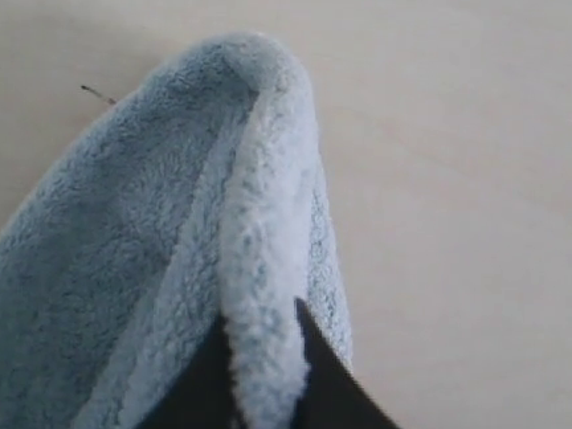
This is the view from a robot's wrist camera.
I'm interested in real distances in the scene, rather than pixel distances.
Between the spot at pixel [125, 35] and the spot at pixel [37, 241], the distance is 2.7 inches.
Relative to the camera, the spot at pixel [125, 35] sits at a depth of 7.8 inches.
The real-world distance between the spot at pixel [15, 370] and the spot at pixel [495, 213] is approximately 5.9 inches.
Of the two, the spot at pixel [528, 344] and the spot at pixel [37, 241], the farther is the spot at pixel [528, 344].
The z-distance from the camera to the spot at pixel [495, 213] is 8.2 inches.
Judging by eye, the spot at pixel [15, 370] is 7.2 inches from the camera.
